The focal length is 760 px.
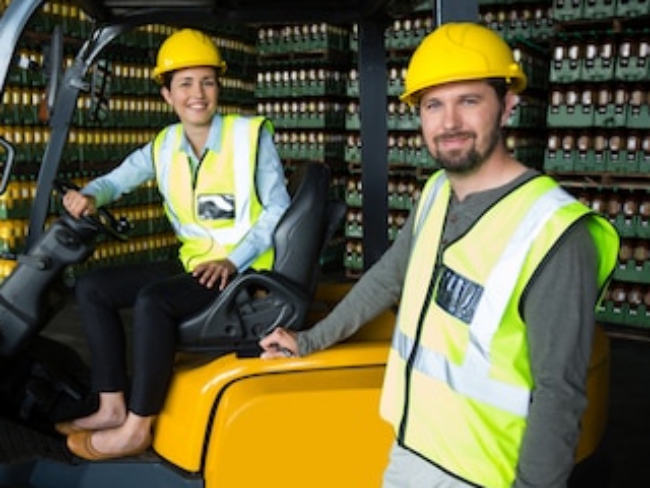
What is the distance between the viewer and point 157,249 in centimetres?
1102

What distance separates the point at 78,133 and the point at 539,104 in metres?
6.19

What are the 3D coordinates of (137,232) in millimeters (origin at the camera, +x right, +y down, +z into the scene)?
(-2666, -161, 10538)

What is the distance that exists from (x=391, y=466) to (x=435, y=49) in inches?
44.5

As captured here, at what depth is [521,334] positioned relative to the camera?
5.98ft

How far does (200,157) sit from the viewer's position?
3133 mm

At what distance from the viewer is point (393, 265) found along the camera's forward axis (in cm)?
249

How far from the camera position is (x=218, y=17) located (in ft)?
11.7

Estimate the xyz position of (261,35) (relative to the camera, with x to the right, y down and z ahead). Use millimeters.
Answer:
(-1032, -3293, 12119)

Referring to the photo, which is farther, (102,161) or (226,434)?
(102,161)

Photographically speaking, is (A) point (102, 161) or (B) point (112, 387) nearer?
(B) point (112, 387)

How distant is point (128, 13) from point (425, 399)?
2408 mm

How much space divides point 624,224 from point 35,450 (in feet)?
26.6

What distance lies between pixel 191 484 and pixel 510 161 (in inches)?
63.4

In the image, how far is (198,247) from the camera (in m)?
3.19

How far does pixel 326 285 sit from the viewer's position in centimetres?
409

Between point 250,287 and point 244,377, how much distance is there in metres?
0.42

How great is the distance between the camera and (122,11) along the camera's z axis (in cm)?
352

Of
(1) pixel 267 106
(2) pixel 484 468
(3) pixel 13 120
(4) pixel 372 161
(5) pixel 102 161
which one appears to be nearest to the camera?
(2) pixel 484 468

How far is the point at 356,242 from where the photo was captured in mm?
11663

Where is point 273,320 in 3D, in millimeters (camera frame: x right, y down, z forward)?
(-203, 296, 2941)

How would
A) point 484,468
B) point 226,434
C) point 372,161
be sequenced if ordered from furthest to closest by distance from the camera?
1. point 372,161
2. point 226,434
3. point 484,468

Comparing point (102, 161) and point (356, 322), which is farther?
point (102, 161)
